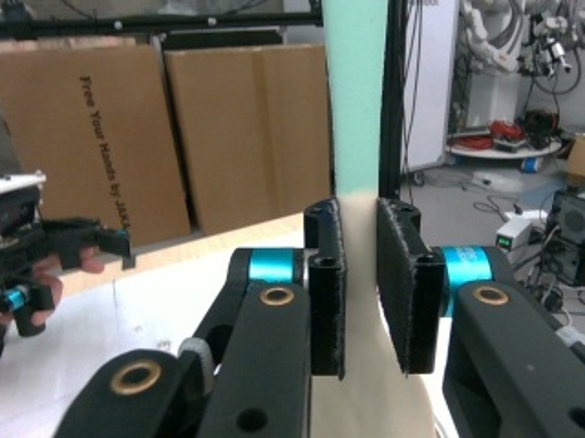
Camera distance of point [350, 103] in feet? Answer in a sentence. From the viewpoint of this photo, point [350, 103] is 0.3 feet away.
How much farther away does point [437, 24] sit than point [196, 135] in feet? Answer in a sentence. The front-to-back separation from point [196, 135] back to point [437, 24] is 1.4 feet.
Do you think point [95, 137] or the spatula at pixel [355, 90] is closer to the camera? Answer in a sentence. The nearer to the camera, of point [95, 137] and the spatula at pixel [355, 90], is the spatula at pixel [355, 90].
